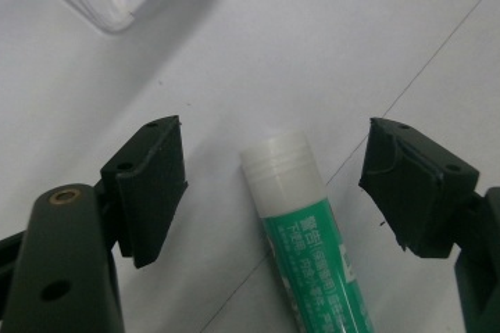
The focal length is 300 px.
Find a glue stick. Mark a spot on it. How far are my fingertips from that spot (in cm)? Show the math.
Where the fingertips would meet: at (267, 153), depth ≈ 10.8 cm
Glue stick: at (285, 183), depth ≈ 10.0 cm
Ahead = object depth - fingertip depth = 10.0 - 10.8 = -0.8 cm
Right of the fingertips ≈ 0.6 cm
Down from the fingertips ≈ 1.0 cm
Distance = √(ahead² + right² + down²) = √((-0.8)² + 0.6² + 1.0²) = 1.4 cm
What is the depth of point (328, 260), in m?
0.10
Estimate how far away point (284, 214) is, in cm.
9.9
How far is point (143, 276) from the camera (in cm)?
11.8
